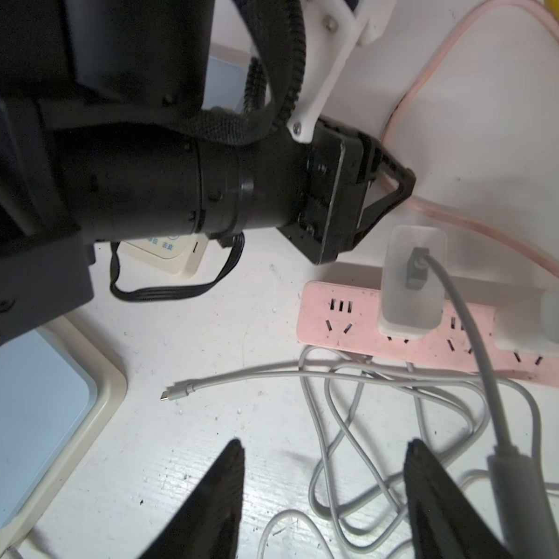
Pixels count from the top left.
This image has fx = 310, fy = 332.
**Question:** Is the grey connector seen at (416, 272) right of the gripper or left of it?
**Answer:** right

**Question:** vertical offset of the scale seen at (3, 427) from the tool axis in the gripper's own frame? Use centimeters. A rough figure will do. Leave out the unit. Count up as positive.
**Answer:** -11

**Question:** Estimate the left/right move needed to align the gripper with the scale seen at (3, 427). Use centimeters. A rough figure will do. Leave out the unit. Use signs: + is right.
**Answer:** -25

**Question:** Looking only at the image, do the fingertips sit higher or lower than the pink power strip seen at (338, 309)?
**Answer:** Lower.

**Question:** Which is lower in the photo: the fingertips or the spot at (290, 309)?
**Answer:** The fingertips.

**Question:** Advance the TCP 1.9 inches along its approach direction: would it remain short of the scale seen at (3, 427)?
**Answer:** Yes.

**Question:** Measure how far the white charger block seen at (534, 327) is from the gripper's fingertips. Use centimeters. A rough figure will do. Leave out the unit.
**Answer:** 14

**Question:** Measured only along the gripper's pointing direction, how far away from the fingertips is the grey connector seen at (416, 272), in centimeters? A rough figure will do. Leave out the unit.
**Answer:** 9

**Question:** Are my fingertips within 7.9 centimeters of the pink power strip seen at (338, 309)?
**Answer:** No.

